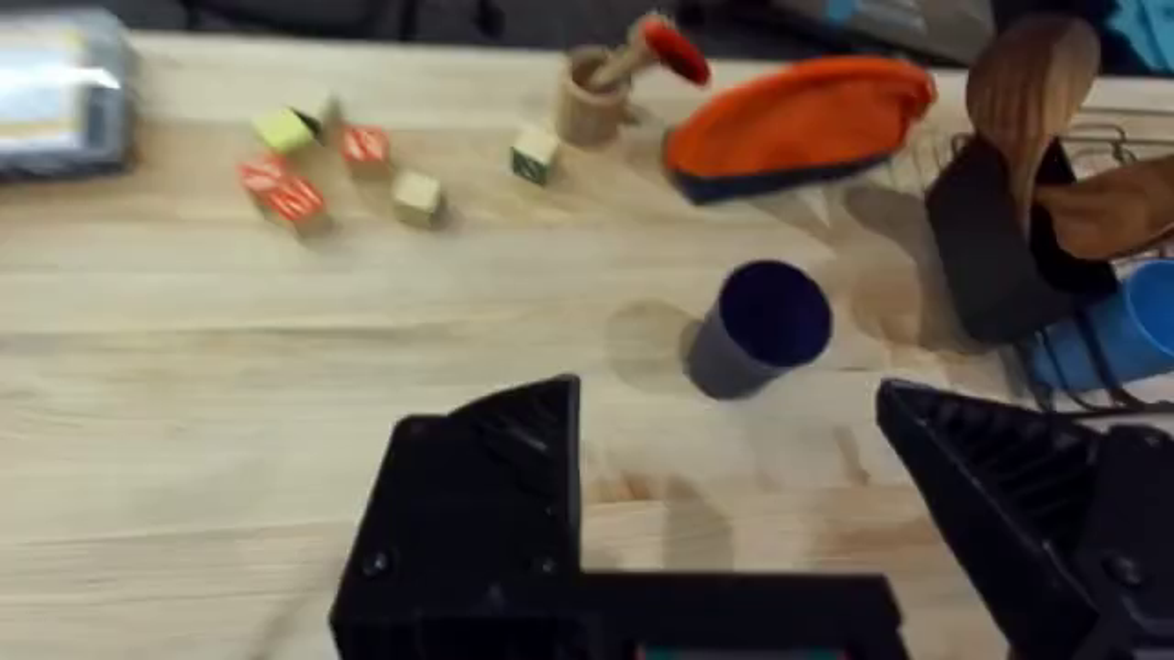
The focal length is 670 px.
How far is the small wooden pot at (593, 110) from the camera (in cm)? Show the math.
Real size: about 5.3 cm
Edges: (561, 93), (626, 100)
Size in pixels = sqrt((626 - 561)^2 + (100 - 93)^2) = 65 px
Depth = focal length * real size / size in pixels = 670 * 5.3 / 65 = 54.6 cm
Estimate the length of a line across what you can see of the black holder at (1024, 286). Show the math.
Real size: about 26.0 cm
Edges: (930, 187), (1150, 413)
Size in pixels = sqrt((1150 - 930)^2 + (413 - 187)^2) = 315 px
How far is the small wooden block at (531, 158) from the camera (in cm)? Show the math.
Real size: about 3.9 cm
Edges: (525, 178), (541, 131)
Size in pixels = sqrt((541 - 525)^2 + (178 - 131)^2) = 50 px
Depth = focal length * real size / size in pixels = 670 * 3.9 / 50 = 52.3 cm
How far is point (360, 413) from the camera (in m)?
0.461
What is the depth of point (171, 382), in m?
0.450
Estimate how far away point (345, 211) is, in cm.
52.1
